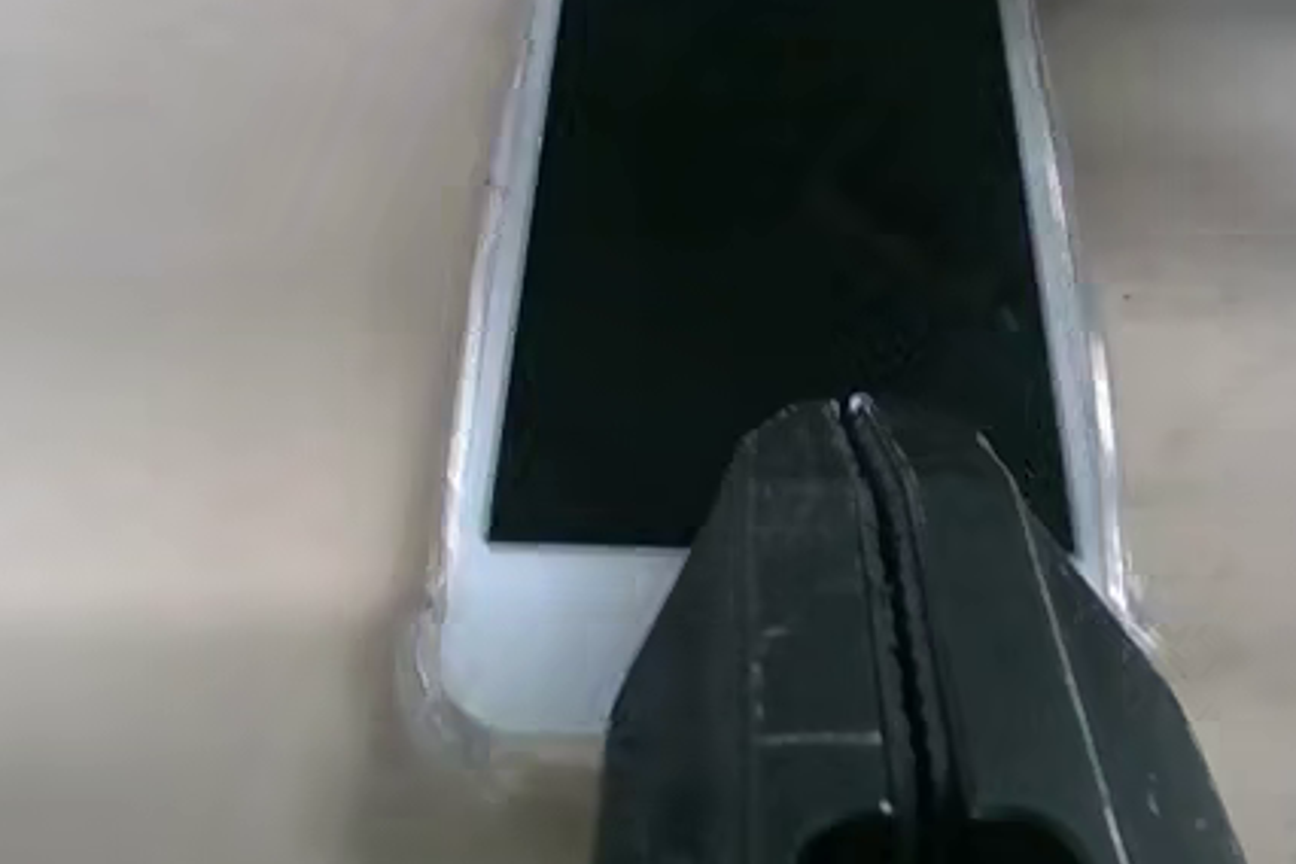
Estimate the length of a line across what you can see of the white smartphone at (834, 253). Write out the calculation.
Real span ≈ 6.0 cm
Edges: (474, 286), (1068, 233)
Span in pixels = √((1068 − 474)² + (286 − 233)²) = 596 px
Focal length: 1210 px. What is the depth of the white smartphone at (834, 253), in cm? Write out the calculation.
Distance = focal length × real span ÷ span in pixels = 1210 × 6.0 ÷ 596 = 12.2 cm
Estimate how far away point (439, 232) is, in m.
0.132
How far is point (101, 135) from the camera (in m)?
0.144
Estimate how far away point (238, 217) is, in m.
0.135
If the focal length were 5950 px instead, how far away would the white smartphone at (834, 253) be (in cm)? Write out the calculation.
Distance = focal length × real span ÷ span in pixels = 5950 × 6.0 ÷ 596 = 59.9 cm
